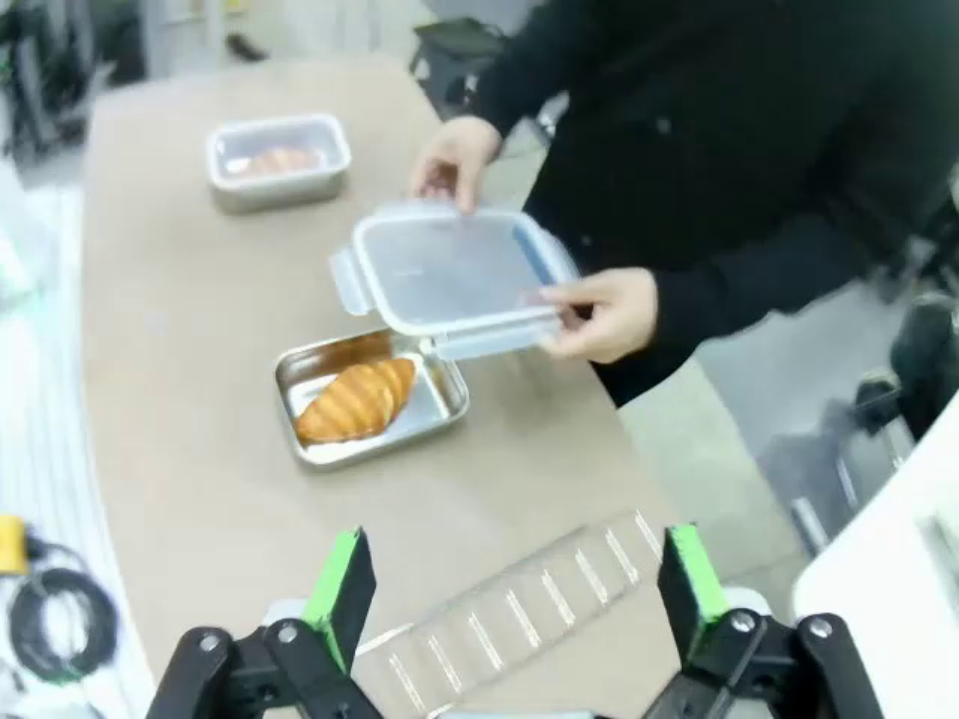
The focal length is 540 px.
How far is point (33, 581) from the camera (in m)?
0.47
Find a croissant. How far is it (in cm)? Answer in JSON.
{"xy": [357, 405], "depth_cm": 53.7}
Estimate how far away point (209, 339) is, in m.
0.57
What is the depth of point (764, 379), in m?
2.02
